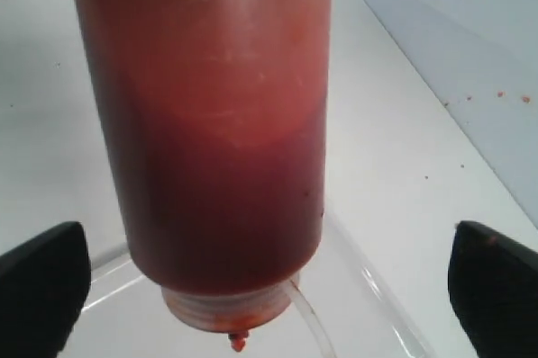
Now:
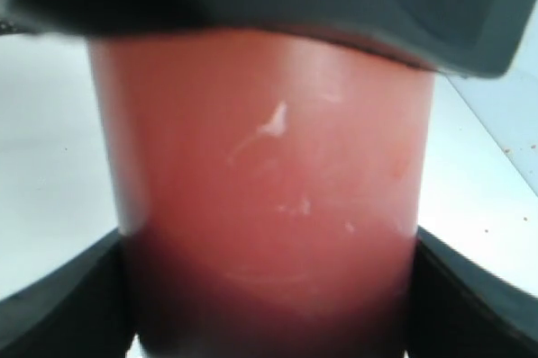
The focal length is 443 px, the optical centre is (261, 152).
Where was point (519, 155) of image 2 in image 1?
[456, 107]
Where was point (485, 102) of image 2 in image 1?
[426, 59]
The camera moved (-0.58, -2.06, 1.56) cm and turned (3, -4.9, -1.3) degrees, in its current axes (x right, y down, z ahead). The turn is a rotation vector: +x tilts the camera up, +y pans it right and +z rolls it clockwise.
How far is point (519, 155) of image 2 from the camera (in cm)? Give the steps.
Same point in image 1: (456, 107)
Lens distortion: small
Corrected for the turn = (456, 107) rotated by (-3, 4.9, 1.3) degrees = (503, 134)
Parallax in y = 134 - 155 = -21 px
Pixels from centre = 134 - 152 = -18 px
Depth = (focal length * move down - pixels from centre * move ahead) / parallax = (443 * (-2.06) - (-18) * 1.56) / (-21) = (-912.58 - (-28.08)) / (-21) = -884.5 / (-21) = 42.1 cm
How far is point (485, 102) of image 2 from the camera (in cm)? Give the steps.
Same point in image 1: (426, 59)
Lens distortion: small
Corrected for the turn = (426, 59) rotated by (-3, 4.9, 1.3) degrees = (471, 84)
Parallax in y = 84 - 102 = -18 px
Pixels from centre = 84 - 152 = -68 px
Depth = (focal length * move down - pixels from centre * move ahead) / parallax = (443 * (-2.06) - (-68) * 1.56) / (-18) = (-912.58 - (-106.08)) / (-18) = -806.5 / (-18) = 44.8 cm
